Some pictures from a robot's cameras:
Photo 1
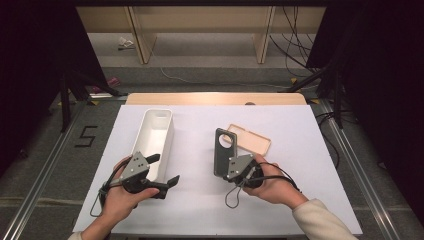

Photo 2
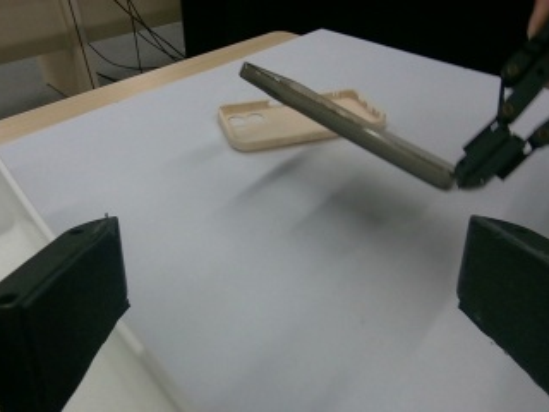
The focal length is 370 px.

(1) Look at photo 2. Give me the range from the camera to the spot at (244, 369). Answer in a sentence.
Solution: I'd estimate 7.8 in.
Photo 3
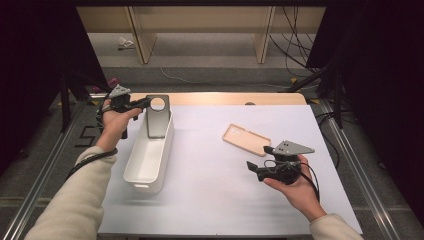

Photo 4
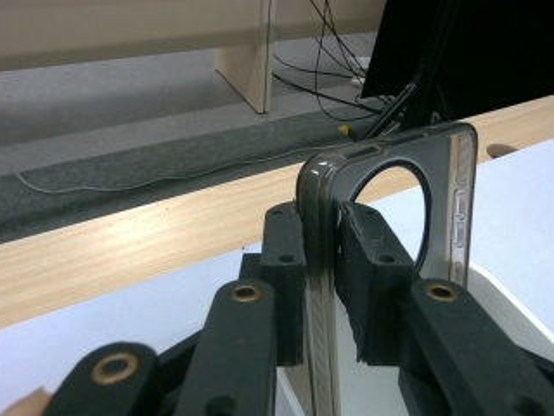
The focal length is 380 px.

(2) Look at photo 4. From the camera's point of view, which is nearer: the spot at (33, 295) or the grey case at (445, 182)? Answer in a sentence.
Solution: That's the grey case at (445, 182).
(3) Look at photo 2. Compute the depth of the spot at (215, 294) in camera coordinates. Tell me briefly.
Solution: Depth: 9.2 in.
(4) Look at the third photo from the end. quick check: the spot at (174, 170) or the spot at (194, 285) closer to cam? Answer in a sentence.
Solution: I'd say the spot at (194, 285).
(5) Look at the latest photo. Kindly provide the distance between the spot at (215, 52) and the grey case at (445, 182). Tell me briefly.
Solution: Around 81.3 in, point to point.
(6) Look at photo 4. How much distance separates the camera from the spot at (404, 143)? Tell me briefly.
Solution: Roughly 3.8 in from the viewpoint.
